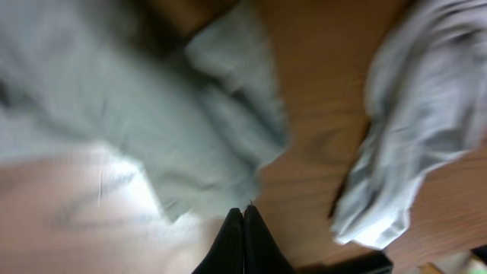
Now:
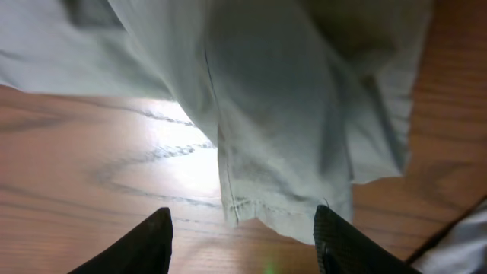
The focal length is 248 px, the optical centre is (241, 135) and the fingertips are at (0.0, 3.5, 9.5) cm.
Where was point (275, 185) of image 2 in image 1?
[189, 182]
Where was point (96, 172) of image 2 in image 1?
[56, 218]
